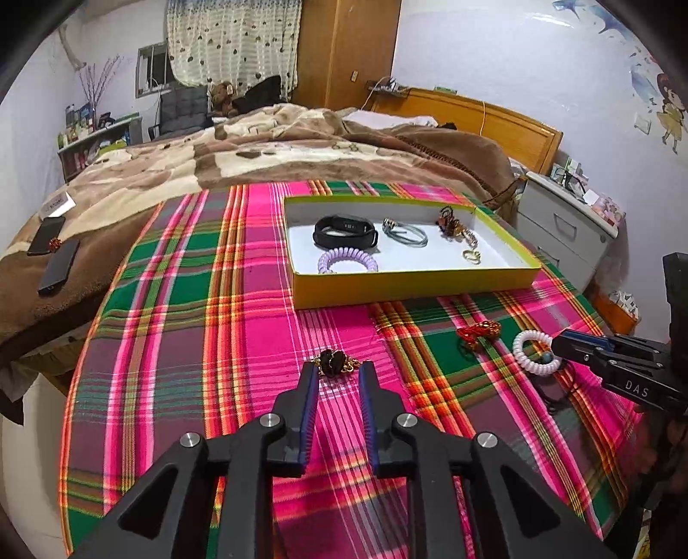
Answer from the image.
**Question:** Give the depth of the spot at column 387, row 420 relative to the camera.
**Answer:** Approx. 78 millimetres.

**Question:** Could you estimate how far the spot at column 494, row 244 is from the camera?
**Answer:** Approx. 321 millimetres.

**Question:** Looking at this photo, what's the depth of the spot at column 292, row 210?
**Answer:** Approx. 293 millimetres.

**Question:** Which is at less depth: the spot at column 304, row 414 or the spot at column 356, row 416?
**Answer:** The spot at column 304, row 414.

